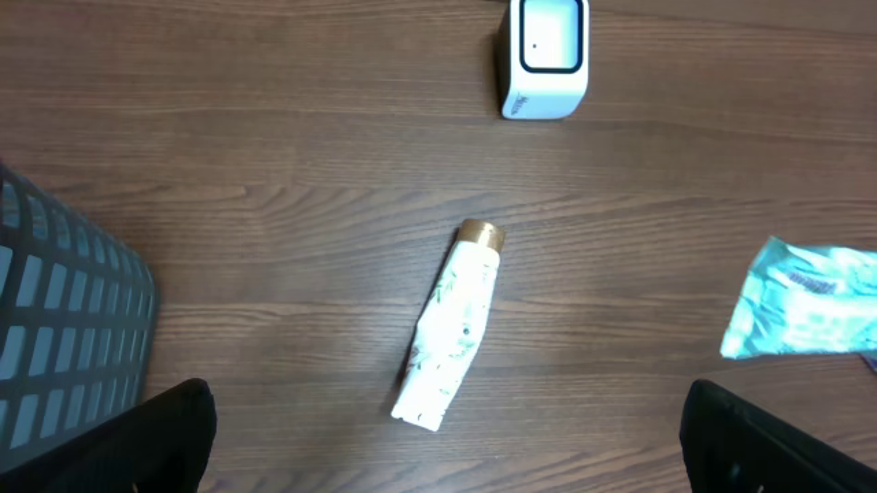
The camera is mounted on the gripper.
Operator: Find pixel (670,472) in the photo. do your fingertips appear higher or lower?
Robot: higher
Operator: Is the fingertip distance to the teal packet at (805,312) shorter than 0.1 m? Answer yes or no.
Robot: no
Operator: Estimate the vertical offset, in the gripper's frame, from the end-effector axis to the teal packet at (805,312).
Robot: 0.071 m down
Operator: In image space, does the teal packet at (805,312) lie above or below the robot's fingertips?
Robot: above
